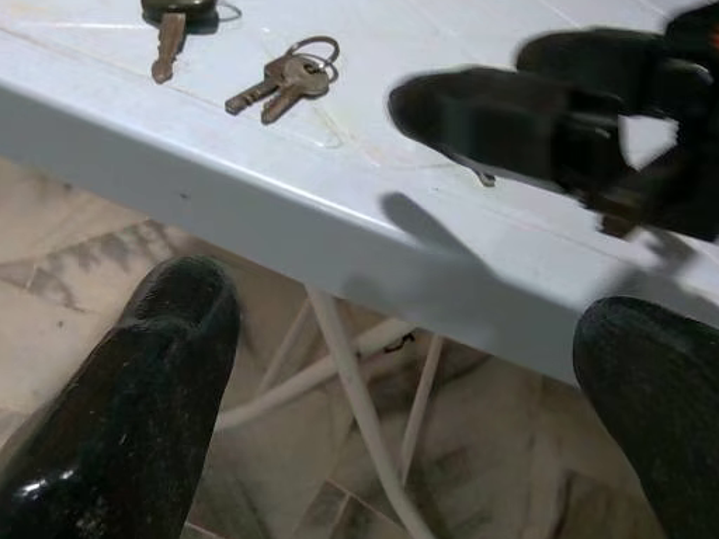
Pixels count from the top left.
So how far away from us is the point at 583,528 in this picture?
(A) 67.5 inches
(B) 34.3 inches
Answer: B
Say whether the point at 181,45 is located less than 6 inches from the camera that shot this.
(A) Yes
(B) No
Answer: B
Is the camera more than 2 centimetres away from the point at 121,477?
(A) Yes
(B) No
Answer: A
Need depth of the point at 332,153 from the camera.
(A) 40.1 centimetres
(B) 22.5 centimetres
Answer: B
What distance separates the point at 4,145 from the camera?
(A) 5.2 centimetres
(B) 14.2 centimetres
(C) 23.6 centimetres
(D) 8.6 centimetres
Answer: C
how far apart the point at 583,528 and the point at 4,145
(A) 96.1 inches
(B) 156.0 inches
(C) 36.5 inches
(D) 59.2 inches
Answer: C
